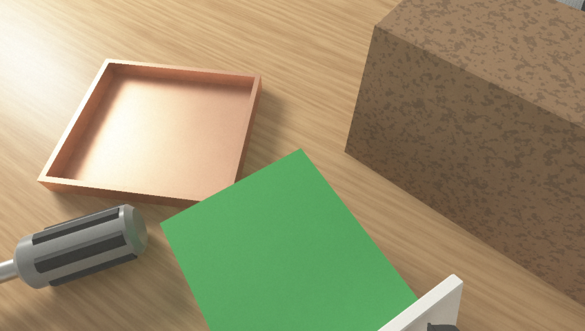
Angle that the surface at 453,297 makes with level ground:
67 deg
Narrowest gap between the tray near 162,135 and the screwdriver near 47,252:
0.8 cm
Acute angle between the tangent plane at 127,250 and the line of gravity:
21 deg
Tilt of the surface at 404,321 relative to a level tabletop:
22 deg
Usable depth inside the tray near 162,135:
1.0 cm
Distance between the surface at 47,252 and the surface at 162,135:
8.8 cm
